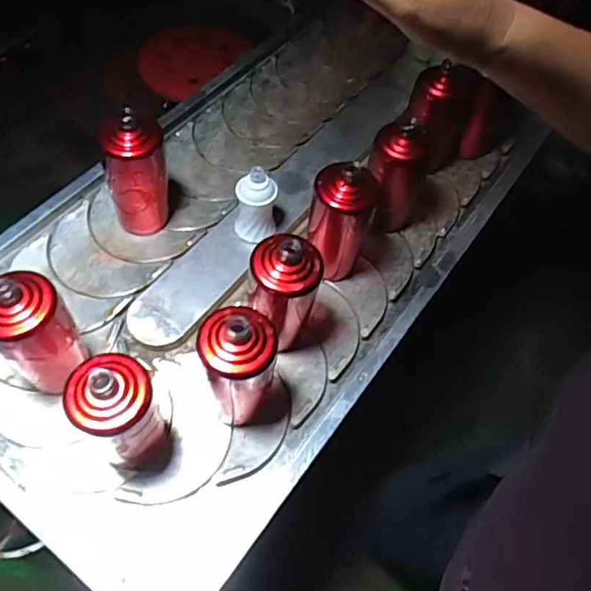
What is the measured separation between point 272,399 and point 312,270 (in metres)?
0.190

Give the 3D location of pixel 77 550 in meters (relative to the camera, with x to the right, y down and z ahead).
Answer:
(-0.240, 0.281, 0.644)

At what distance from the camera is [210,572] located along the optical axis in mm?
640

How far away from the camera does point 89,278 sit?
0.819 meters

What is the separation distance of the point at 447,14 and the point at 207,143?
0.701 metres

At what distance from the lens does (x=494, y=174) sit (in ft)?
3.234

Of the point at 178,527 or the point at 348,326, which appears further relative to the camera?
the point at 348,326

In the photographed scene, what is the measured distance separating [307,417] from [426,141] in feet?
1.327

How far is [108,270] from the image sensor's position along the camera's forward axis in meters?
0.828

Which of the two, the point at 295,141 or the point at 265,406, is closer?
the point at 265,406

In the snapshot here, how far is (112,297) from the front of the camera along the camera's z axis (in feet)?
2.625

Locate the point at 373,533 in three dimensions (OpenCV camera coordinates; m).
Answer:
(0.154, 0.471, 1.150)

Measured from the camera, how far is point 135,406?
1.836 feet

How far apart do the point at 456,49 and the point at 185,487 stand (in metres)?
0.601

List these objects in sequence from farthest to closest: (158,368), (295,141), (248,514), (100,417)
(295,141)
(158,368)
(248,514)
(100,417)

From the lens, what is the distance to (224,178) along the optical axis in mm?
940

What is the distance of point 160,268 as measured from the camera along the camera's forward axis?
0.830 meters

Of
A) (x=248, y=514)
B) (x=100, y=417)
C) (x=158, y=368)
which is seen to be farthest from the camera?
(x=158, y=368)

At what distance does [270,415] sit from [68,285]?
0.343 metres

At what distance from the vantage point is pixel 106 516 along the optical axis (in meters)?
0.678

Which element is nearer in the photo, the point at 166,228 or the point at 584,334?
the point at 166,228

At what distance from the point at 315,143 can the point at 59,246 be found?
1.468 feet

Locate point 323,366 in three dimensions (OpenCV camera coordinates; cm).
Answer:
(3.7, 9.4, 77.0)
